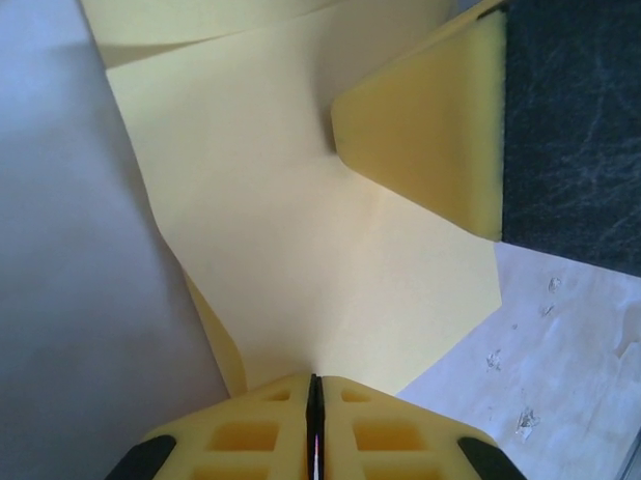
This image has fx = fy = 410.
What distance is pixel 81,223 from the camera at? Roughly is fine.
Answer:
Looks like 7cm.
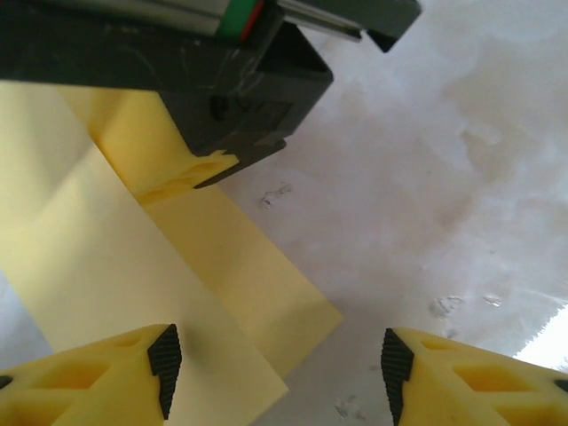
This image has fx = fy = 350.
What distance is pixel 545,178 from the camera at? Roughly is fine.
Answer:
Looks like 11cm.
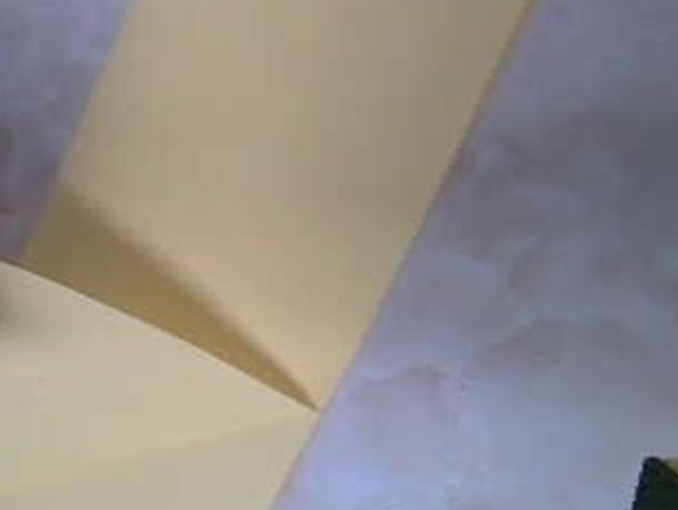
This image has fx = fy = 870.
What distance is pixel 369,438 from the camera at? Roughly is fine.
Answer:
Looks like 17cm.
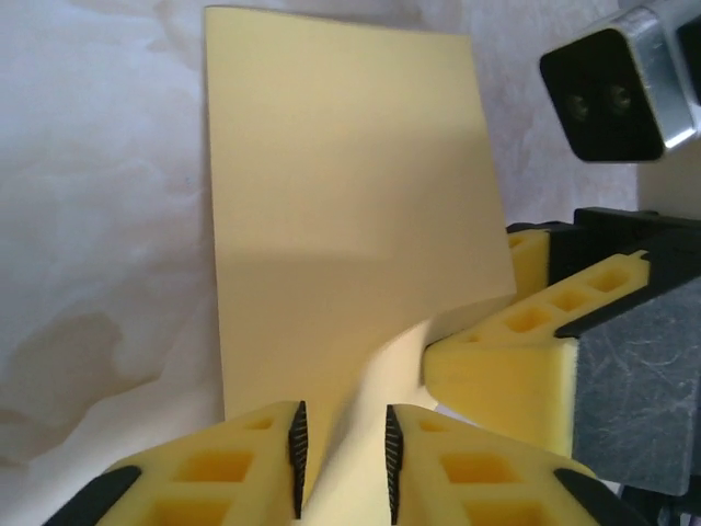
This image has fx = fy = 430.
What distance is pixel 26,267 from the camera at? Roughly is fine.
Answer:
Looks like 10cm.
